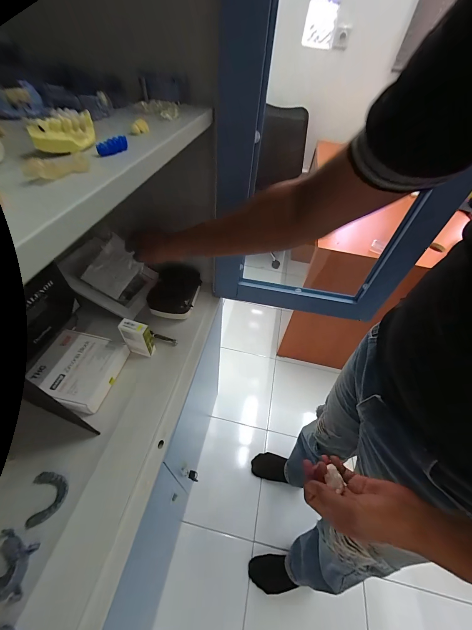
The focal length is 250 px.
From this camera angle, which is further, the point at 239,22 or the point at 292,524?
the point at 292,524

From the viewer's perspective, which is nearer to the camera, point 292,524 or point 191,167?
point 191,167

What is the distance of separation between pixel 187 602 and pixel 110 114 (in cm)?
134.4

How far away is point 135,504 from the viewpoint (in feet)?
1.283

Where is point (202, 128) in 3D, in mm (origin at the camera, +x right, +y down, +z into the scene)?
(-48, -269, 355)

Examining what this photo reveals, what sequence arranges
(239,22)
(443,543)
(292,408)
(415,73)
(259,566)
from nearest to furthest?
(415,73) → (443,543) → (239,22) → (259,566) → (292,408)

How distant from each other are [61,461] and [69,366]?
6.34 inches

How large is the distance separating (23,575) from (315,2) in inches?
85.38

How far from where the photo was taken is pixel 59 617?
0.992ft

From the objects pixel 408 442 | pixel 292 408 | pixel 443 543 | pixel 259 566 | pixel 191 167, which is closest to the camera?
pixel 443 543

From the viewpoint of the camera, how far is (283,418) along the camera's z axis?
1765mm

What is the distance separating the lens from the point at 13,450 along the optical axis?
0.400 meters

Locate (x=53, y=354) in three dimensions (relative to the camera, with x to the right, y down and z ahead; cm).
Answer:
(-36.0, 7.8, 48.5)

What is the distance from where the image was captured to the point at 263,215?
383mm

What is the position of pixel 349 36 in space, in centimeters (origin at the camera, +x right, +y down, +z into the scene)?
(61.5, -151.0, 133.6)

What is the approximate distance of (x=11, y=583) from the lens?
1.000ft

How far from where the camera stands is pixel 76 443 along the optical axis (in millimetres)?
419

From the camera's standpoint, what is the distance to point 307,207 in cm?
34.7

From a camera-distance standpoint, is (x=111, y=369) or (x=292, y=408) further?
(x=292, y=408)

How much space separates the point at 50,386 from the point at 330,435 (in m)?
0.649

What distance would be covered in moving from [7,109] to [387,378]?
58.5 centimetres

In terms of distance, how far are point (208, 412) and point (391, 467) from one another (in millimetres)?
864

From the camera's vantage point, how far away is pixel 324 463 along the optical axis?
0.368 meters
